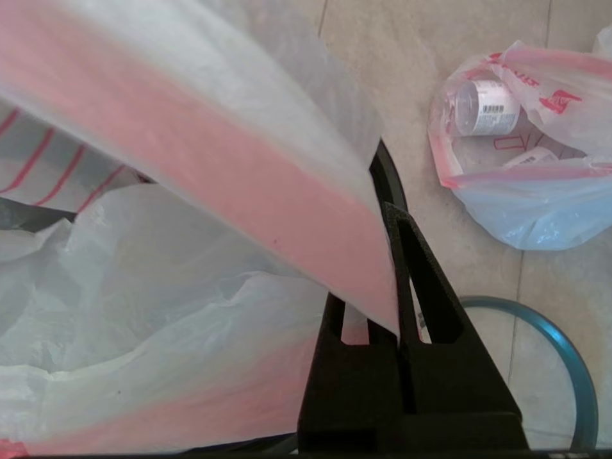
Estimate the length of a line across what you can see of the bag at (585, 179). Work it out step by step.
True size ≈ 18.9 cm
Opposite edges: (574, 245), (606, 60)
Apparent size = √((606 − 574)² + (245 − 60)²) = 188 px
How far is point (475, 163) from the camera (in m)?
0.49
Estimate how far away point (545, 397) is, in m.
0.48
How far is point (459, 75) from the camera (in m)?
0.48
